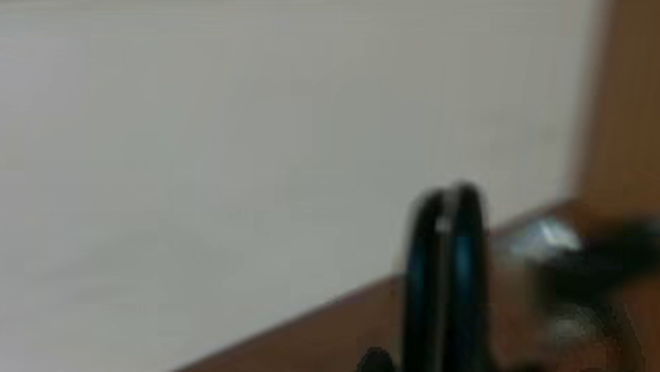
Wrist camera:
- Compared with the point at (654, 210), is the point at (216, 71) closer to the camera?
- Yes
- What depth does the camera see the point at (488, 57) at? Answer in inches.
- 31.2 inches
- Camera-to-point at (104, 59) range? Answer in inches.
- 20.3 inches
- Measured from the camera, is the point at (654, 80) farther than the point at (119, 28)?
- Yes
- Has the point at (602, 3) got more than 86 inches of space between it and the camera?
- No
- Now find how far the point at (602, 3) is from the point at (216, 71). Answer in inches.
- 23.4 inches
